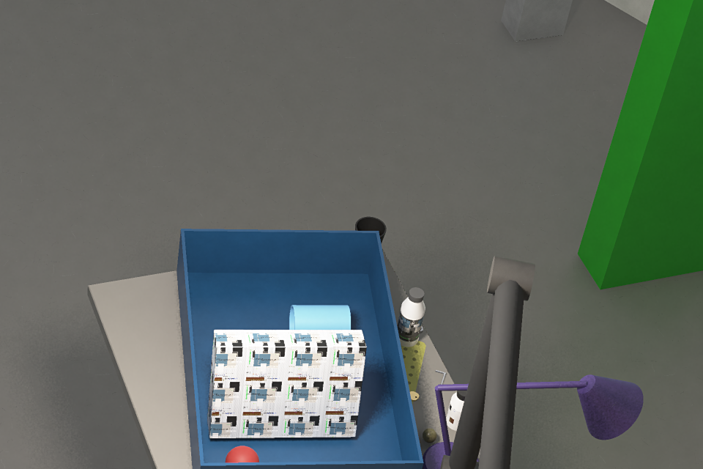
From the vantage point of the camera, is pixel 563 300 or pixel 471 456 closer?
pixel 471 456

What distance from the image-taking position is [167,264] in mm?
4820

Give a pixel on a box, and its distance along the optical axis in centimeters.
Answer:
(285,383), 337.3 centimeters

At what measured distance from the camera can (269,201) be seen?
198.68 inches

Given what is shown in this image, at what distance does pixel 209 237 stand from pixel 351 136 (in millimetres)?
1670

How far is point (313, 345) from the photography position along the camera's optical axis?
10.982 feet

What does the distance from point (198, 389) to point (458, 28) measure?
98.25 inches

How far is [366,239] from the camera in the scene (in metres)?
3.73

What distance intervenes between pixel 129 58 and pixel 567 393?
168.3 cm

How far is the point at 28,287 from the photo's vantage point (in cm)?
469.3

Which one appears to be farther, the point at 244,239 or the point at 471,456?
the point at 244,239

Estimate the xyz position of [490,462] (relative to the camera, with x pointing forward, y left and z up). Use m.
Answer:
(2.760, -0.208, -0.342)

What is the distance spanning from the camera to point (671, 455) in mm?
4573

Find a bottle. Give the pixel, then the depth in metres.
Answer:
(411,317), 3.612 metres

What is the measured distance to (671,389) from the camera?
186.47 inches

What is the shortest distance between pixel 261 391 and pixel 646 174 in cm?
166.5

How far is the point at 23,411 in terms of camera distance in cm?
439.7

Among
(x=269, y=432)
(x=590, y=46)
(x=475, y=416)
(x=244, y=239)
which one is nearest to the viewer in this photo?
(x=475, y=416)

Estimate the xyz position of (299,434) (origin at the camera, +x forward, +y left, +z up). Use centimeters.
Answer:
(343.7, 9.6, -37.2)
